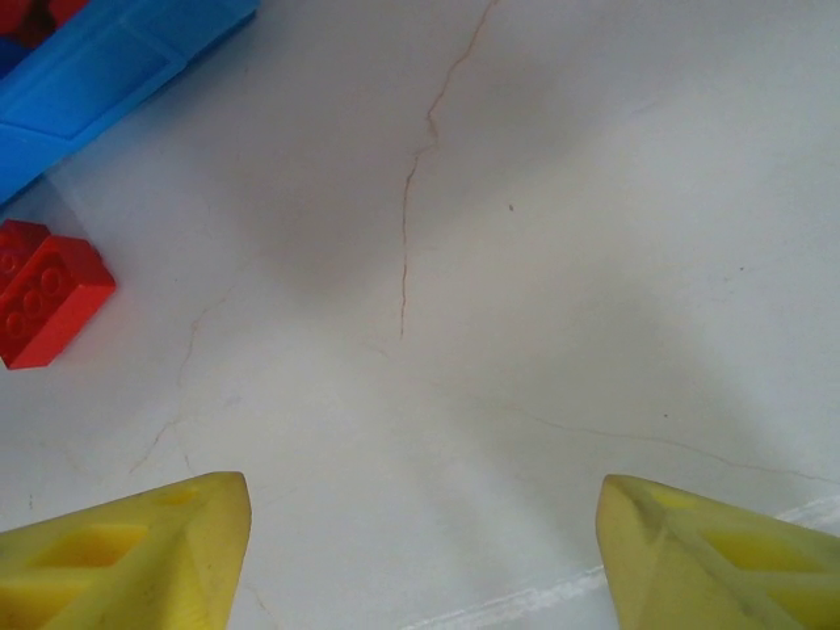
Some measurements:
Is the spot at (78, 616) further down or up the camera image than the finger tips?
In the camera image, the spot at (78, 616) appears further down.
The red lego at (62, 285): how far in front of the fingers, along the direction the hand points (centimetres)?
About 14.6 centimetres along the axis.
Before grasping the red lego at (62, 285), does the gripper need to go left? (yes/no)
Yes
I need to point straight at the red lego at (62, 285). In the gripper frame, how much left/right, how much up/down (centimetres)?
Shift 16.7 centimetres left and 2.1 centimetres down.
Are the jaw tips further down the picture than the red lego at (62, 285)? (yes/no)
Yes.
